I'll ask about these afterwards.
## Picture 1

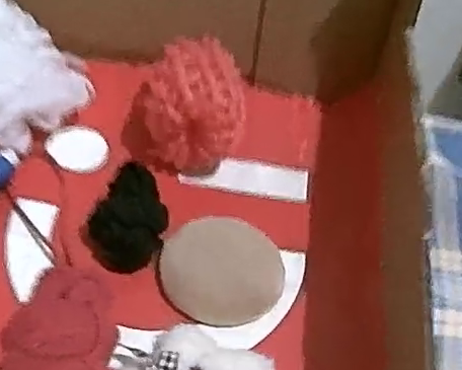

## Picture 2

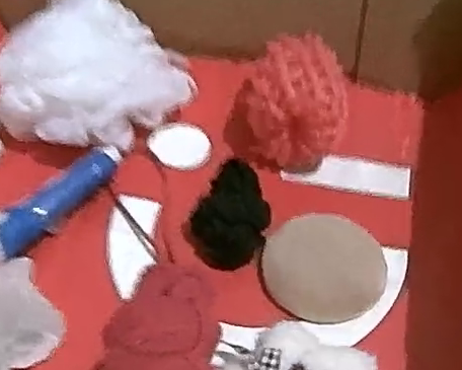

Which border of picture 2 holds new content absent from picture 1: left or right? left
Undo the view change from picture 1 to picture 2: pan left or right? right
